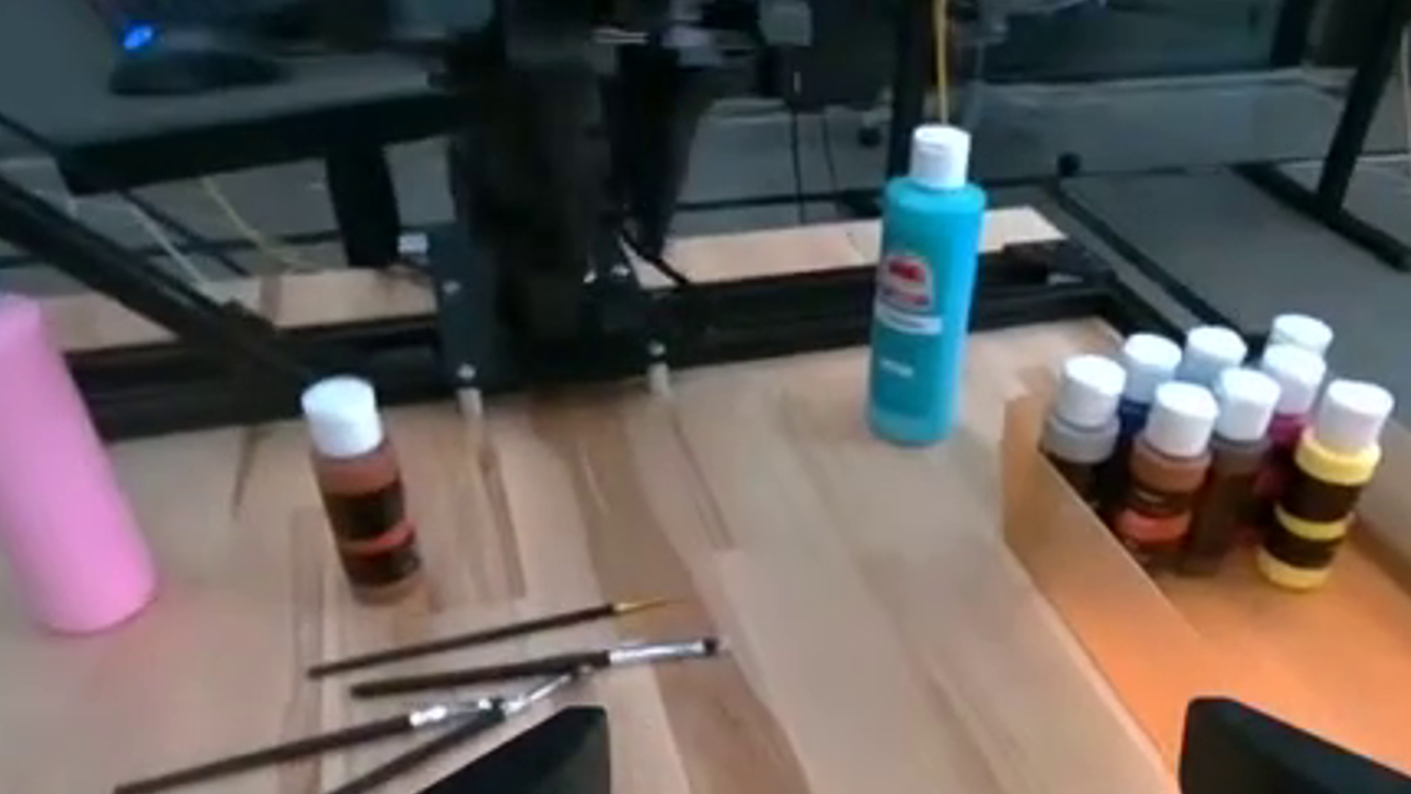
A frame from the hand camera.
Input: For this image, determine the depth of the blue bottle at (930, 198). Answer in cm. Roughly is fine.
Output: Estimated at 51 centimeters.
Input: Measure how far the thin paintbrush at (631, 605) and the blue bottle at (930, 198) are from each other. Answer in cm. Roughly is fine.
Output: About 24 centimeters apart.
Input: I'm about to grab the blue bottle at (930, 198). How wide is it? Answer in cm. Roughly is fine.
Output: 5 centimeters
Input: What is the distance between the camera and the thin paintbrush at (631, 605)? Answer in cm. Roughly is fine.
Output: Around 48 centimeters.
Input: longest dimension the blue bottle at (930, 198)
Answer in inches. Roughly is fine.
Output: Around 7 inches, longest side.
